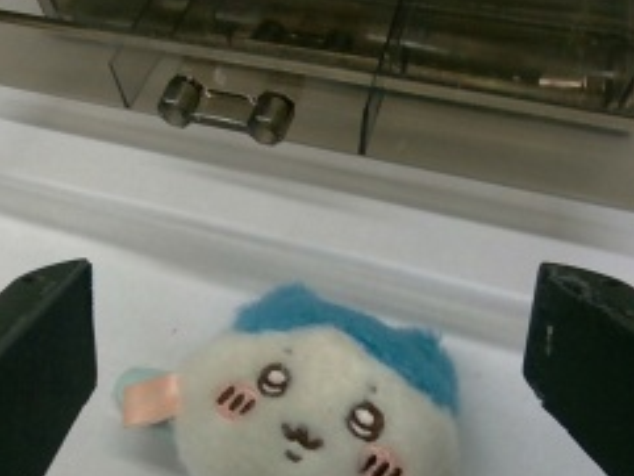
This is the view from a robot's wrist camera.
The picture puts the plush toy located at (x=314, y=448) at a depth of 11.2 cm.
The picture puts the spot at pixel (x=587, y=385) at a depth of 8.5 cm.
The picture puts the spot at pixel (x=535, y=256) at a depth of 17.9 cm.
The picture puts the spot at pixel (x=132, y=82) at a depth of 15.6 cm.
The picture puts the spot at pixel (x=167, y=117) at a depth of 14.9 cm.
